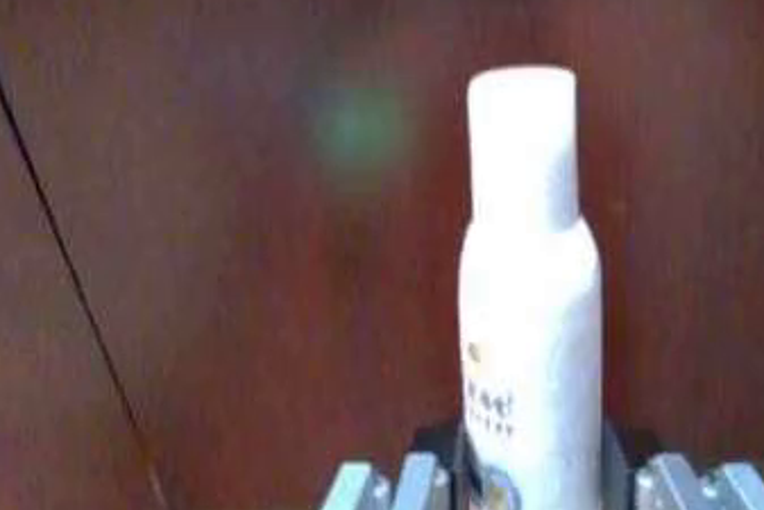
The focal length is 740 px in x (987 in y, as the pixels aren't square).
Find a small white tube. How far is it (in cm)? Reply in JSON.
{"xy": [531, 300], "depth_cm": 19.5}
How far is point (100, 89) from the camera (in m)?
0.448
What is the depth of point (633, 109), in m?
0.458
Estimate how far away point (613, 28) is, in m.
0.436
